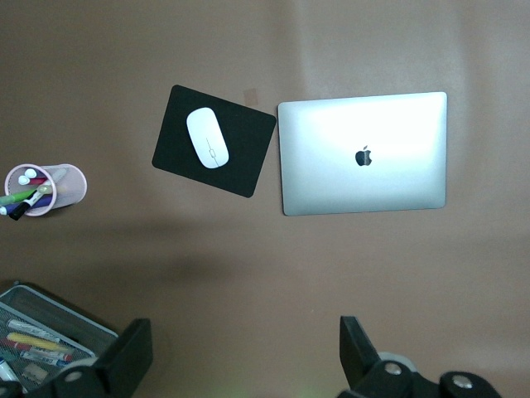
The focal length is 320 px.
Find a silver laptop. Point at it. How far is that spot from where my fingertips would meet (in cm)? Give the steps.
Where the fingertips would meet: pixel (247, 324), depth ≈ 16.4 cm
Silver laptop: pixel (367, 153), depth ≈ 59.1 cm
Forward = object depth - fingertip depth = 59.1 - 16.4 = 42.7 cm
Right of the fingertips ≈ 19.4 cm
Down from the fingertips ≈ -15.2 cm
Distance = √(forward² + right² + down²) = √(42.7² + 19.4² + (-15.2)²) = 49.3 cm
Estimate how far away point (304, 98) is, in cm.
58.9
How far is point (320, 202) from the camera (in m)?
0.61
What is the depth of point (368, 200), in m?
0.60
